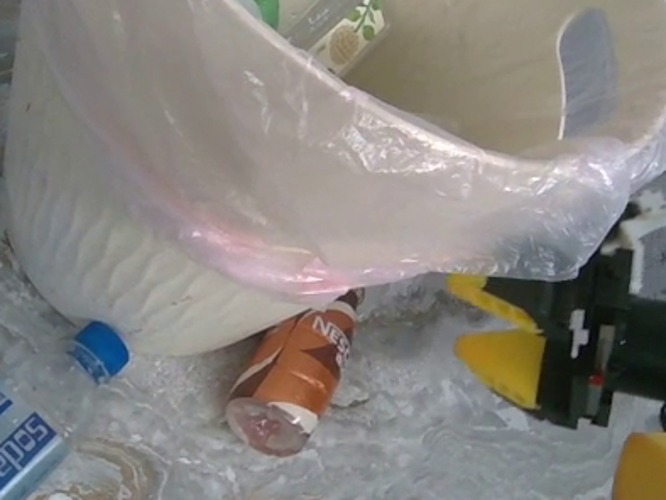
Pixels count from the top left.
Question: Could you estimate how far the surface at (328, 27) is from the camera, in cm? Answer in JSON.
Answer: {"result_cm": 36.4}

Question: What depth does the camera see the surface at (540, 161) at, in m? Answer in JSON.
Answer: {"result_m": 0.195}

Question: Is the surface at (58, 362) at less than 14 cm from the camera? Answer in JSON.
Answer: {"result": false}

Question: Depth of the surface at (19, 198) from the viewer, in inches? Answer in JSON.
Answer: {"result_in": 13.2}

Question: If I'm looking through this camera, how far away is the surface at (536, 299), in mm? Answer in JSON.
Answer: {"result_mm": 367}

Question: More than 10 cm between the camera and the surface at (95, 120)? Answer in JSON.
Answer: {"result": true}

